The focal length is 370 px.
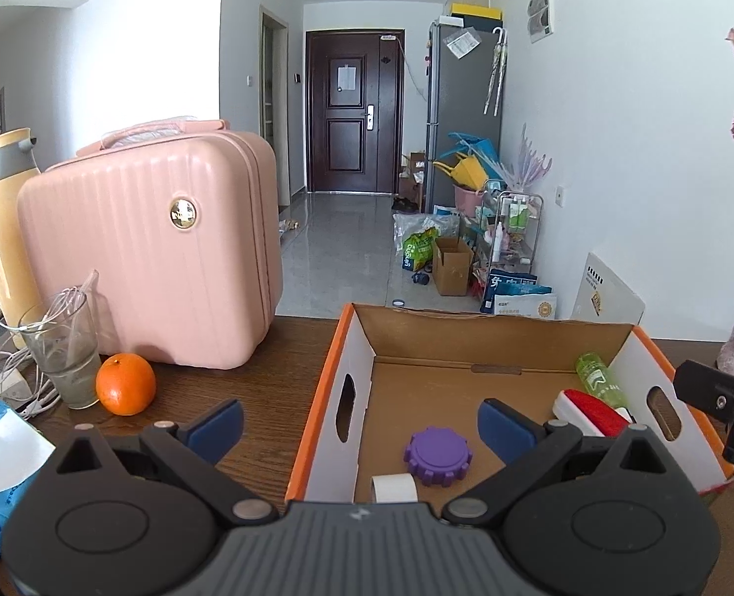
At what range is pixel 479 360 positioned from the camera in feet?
1.24

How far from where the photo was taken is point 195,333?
0.33 meters

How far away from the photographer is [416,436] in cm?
27.8

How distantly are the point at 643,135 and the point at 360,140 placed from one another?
378.8cm

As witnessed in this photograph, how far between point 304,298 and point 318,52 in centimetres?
336.7

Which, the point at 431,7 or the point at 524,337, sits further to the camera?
the point at 431,7

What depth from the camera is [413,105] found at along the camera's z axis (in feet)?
13.00

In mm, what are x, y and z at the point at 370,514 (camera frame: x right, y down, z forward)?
(1, 38, 56)

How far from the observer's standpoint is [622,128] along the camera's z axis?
0.96 meters

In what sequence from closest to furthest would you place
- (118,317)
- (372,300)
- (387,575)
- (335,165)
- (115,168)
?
(387,575) → (115,168) → (118,317) → (372,300) → (335,165)

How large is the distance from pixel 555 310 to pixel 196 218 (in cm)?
158.0

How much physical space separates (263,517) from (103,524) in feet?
0.10

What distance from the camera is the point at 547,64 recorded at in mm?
1510

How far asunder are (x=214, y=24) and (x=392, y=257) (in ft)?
7.09

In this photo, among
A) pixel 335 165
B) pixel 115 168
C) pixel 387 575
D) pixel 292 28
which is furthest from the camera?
pixel 335 165

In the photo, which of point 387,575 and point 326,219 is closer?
point 387,575

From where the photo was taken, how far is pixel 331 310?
202.8cm

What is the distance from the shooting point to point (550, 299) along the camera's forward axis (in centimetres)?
151.1

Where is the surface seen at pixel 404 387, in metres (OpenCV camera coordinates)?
(0.037, 0.088, 0.356)

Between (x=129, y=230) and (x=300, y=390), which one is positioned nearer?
(x=129, y=230)

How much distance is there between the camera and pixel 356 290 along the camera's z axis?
7.379 ft

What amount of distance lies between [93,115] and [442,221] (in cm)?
292.1

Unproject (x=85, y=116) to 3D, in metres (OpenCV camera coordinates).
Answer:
(-2.299, -1.529, 2.088)
